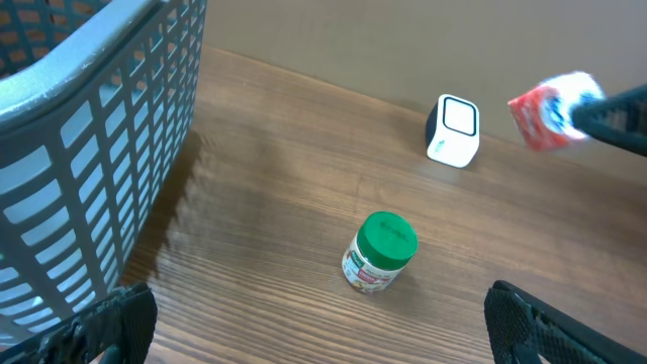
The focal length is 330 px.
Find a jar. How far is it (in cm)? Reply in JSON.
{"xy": [382, 248], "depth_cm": 35.5}
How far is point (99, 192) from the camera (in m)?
0.217
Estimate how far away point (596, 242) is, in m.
0.606
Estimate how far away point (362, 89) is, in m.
0.752
